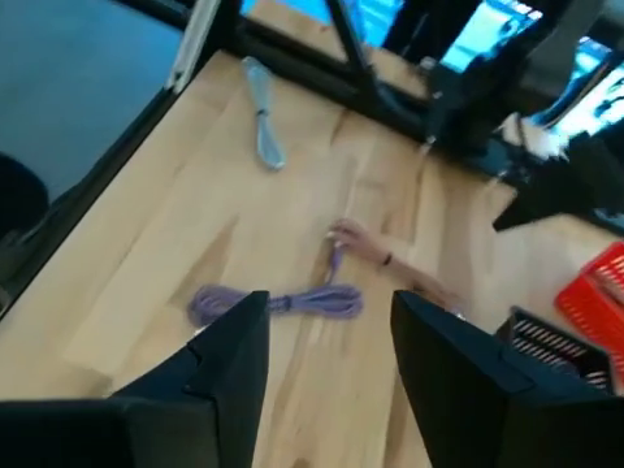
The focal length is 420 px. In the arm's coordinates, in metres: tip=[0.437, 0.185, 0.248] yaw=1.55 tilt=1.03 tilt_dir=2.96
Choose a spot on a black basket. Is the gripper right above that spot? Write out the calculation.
Black basket: pixel (529, 333)
Spot straight below the gripper: (219, 463)
Gap right in the picture ≈ 0.290 m
Gap up in the picture ≈ 0.123 m
Picture right, in the arm's axes = (cos(yaw), sin(yaw)) = (cos(1.55), sin(1.55)) = (0.021, 1.000)
Picture up, in the arm's axes = (-sin(yaw), cos(yaw)) = (-1.000, 0.021)
Move = gap right × picture right + gap up × picture up = 0.290 × (0.021, 1.000) + 0.123 × (-1.000, 0.021) = (-0.117, 0.293) m
Target = tip + move = (0.437, 0.185) + (-0.117, 0.293) = (0.320, 0.478) m
Length of the move = √((-0.117)² + 0.293²) = 0.315 m
Lined up (within 0.02 m)? 0.315 ≥ 0.02, so no
